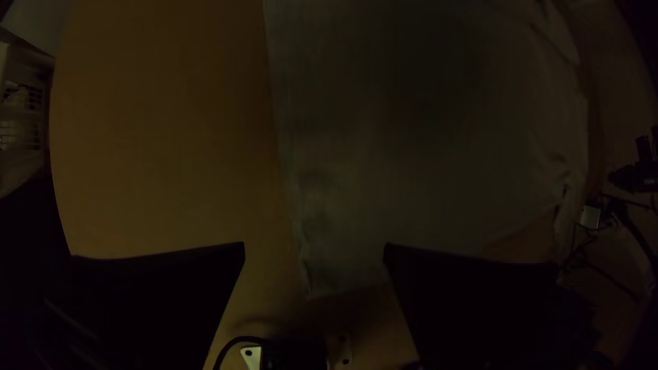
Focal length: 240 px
which is nearer, point column 489, row 167 or point column 267, row 107 -> point column 267, row 107
how far point column 489, row 167 from point column 240, row 107 -> 24.6 cm
What's the z-distance of point column 295, row 271 from the camera? -> 19.0 cm
What's the camera's distance to point column 240, row 107? -> 16.8 cm
